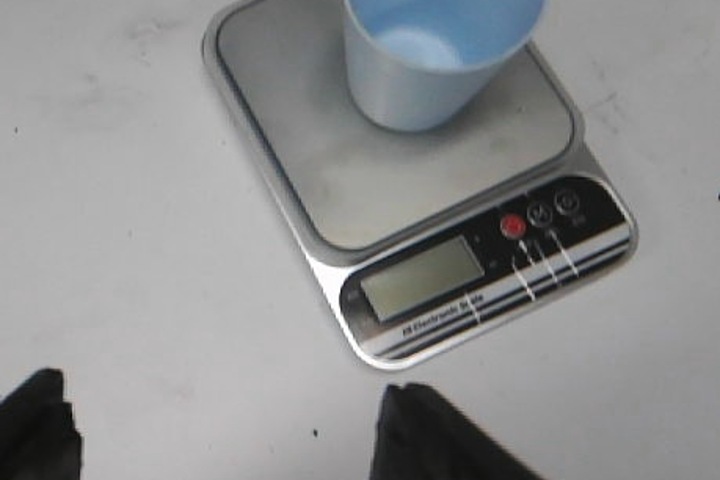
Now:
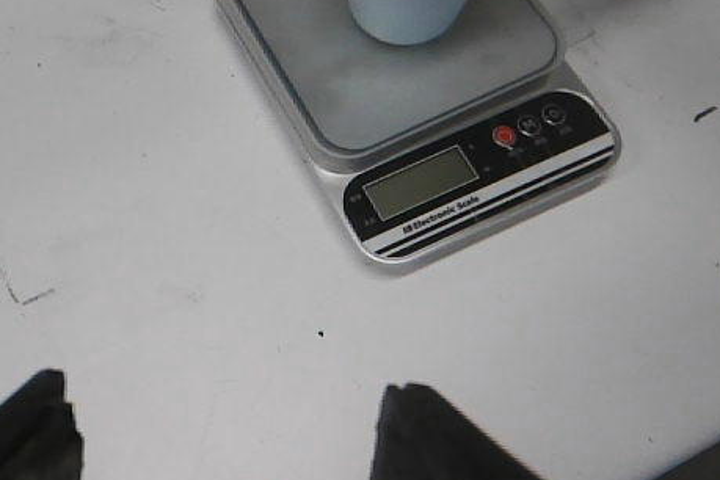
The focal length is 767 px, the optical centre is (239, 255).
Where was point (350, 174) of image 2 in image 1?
[347, 269]
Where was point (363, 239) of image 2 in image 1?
[359, 341]
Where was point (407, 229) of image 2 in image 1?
[406, 331]
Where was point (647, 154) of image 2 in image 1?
[664, 238]
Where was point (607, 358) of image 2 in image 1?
[612, 470]
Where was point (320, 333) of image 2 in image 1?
[315, 432]
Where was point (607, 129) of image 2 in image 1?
[624, 218]
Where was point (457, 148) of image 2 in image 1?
[461, 239]
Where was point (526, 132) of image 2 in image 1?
[536, 222]
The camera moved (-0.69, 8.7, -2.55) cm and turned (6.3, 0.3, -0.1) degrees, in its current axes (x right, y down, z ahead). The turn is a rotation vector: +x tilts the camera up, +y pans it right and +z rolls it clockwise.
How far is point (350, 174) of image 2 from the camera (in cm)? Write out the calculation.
In image 1: (347, 269)
Lens distortion: small
Without the rotation = (347, 269) rotated by (-6.3, -0.3, 0.1) degrees = (344, 354)
Parallax in y = 354 - 174 = 180 px
Pixels from centre = 354 - 255 = 99 px
Depth = (focal length × move down - pixels from centre × move ahead) / parallax = (767 × 8.7 - 99 × (-2.55)) / 180 = (6672.9 - (-252.45)) / 180 = 6925.35 / 180 = 38.5 cm
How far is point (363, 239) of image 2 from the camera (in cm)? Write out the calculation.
In image 1: (359, 341)
Lens distortion: small
Without the rotation = (359, 341) rotated by (-6.3, -0.3, 0.1) degrees = (357, 428)
Parallax in y = 428 - 239 = 189 px
Pixels from centre = 428 - 255 = 173 px
Depth = (focal length × move down - pixels from centre × move ahead) / parallax = (767 × 8.7 - 173 × (-2.55)) / 189 = (6672.9 - (-441.15)) / 189 = 7114.05 / 189 = 37.6 cm
